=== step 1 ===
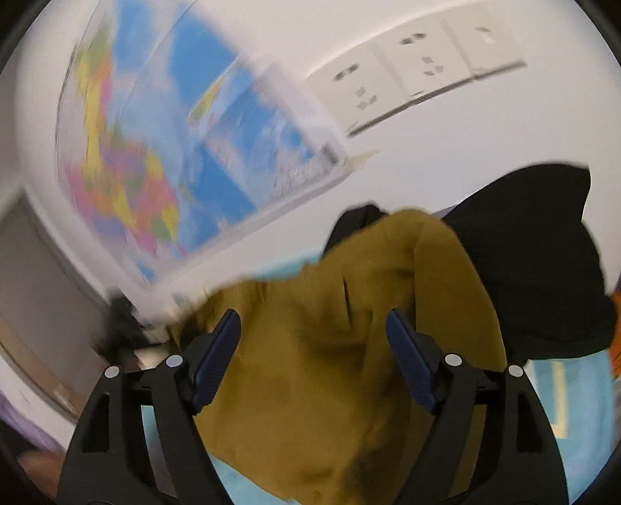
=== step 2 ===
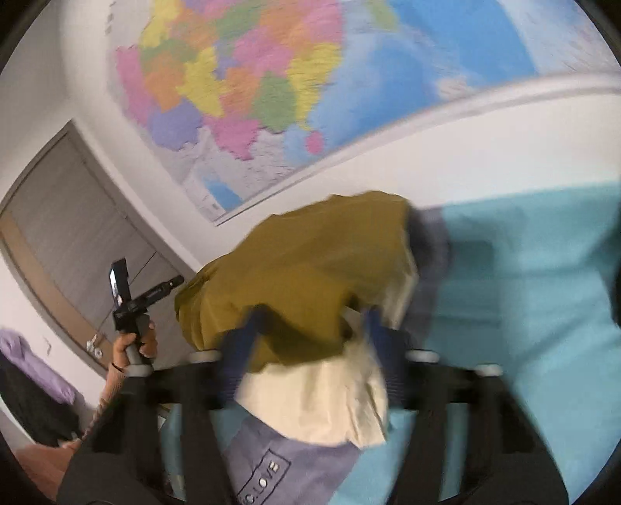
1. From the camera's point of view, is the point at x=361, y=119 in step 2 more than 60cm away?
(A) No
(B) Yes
A
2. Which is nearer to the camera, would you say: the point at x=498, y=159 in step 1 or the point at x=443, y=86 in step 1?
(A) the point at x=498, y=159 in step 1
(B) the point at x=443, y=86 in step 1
B
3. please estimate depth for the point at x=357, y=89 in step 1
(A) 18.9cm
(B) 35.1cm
A
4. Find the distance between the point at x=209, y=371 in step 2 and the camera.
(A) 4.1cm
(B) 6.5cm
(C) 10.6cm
B
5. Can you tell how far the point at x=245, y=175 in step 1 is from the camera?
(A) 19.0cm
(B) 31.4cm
B
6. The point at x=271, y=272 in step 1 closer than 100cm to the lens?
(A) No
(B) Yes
B
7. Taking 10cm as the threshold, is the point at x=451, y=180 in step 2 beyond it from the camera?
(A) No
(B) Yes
B
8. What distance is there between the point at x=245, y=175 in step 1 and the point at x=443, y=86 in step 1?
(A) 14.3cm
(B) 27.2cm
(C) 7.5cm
B
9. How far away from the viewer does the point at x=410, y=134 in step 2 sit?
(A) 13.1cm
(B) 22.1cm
B
